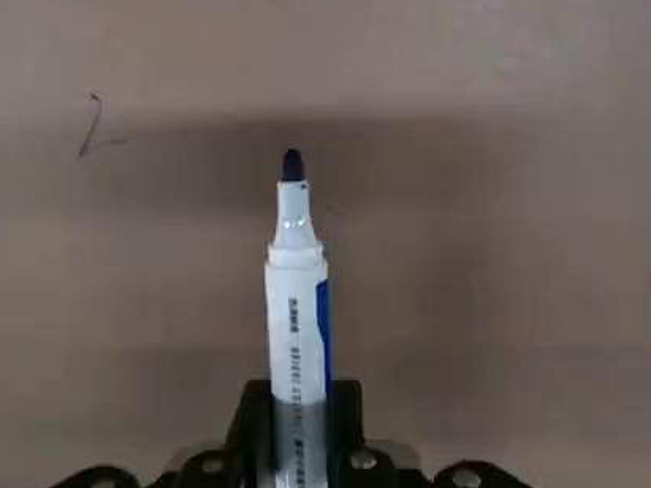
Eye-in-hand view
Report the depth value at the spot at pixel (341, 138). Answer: 7.2 in.
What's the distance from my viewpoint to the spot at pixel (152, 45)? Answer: 7.3 in.
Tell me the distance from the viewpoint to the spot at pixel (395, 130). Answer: 7.0 in.
